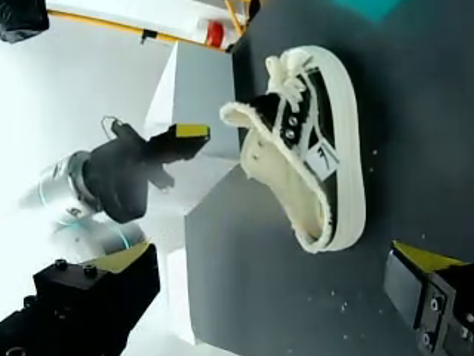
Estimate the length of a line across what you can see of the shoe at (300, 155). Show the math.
Actual size ≈ 13.6 cm
Endpoints: (250, 177), (357, 132)
Apparent size = √((357 − 250)² + (177 − 132)²) = 116 px
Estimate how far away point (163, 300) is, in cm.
144.9
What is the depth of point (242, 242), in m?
0.553
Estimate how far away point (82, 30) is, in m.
1.755
